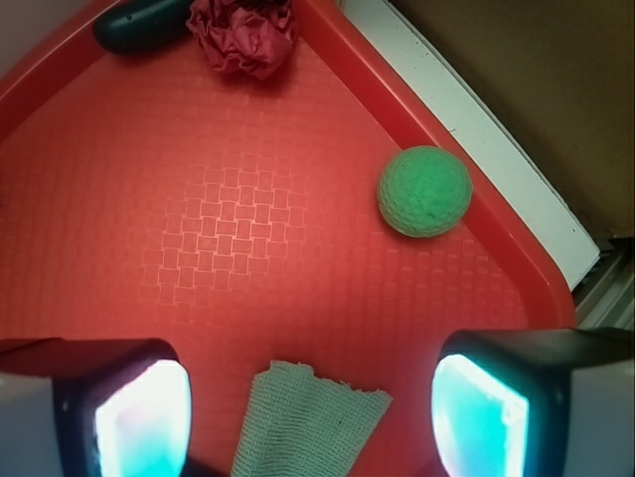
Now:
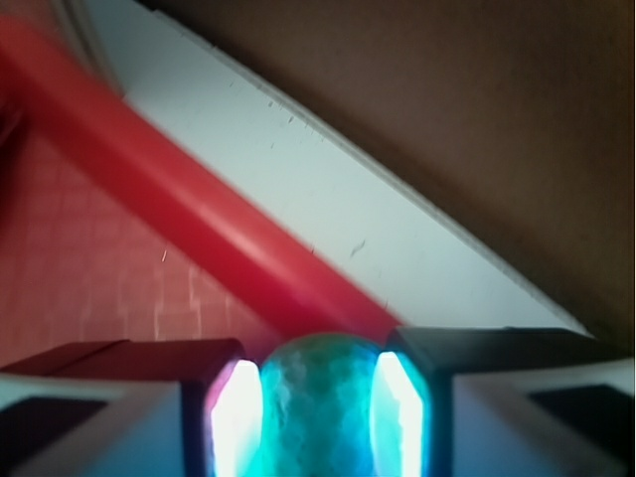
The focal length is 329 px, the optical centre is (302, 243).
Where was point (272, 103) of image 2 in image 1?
[418, 43]
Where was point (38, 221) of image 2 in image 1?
[296, 83]
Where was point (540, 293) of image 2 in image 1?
[546, 182]
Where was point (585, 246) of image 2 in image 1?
[573, 151]
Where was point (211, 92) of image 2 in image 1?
[385, 31]
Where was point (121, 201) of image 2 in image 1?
[339, 81]
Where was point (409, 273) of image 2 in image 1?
[475, 150]
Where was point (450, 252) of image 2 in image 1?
[500, 146]
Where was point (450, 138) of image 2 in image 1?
[513, 79]
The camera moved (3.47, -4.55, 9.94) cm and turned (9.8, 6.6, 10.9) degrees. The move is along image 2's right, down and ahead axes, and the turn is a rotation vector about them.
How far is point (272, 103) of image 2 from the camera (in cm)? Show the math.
In image 1: (418, 43)
Lens distortion: too large to triangulate
Depth: about 10.9 cm
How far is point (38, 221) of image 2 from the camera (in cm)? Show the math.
In image 1: (296, 83)
Lens distortion: too large to triangulate
Depth: about 8.4 cm
